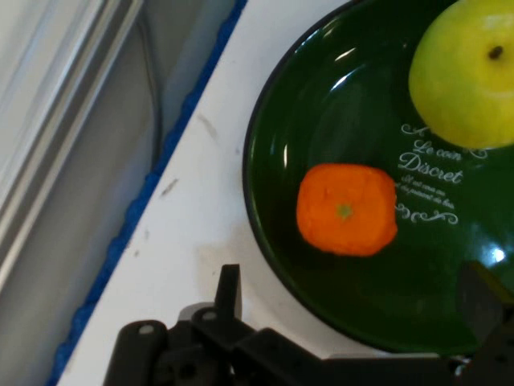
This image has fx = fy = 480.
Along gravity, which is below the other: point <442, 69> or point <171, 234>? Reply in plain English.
It's point <171, 234>.

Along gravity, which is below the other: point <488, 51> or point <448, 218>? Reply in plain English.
Point <448, 218> is lower.

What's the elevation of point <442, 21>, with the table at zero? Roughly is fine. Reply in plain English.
It's 6 cm up.

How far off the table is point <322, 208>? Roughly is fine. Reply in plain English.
Its height is 5 cm.

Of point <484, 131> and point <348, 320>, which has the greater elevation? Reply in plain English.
Point <484, 131> is higher.

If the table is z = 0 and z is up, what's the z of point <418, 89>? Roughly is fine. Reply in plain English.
Its height is 5 cm.

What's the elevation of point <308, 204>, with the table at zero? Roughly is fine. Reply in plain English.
It's 5 cm up.

